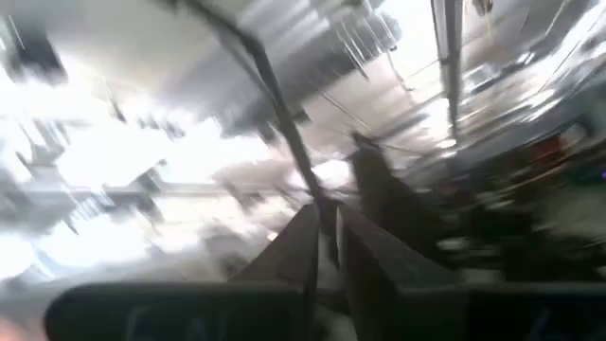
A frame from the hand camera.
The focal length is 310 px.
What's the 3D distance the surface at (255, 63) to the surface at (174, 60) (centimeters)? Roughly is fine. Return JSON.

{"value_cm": 98}

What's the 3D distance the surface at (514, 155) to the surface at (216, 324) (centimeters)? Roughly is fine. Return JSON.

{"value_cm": 400}

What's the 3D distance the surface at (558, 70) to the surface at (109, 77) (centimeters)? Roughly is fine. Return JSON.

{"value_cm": 395}

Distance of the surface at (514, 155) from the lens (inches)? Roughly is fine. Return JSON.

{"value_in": 130}

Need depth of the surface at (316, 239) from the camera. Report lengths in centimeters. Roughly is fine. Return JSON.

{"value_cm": 8}

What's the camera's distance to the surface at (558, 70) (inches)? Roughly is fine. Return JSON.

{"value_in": 123}

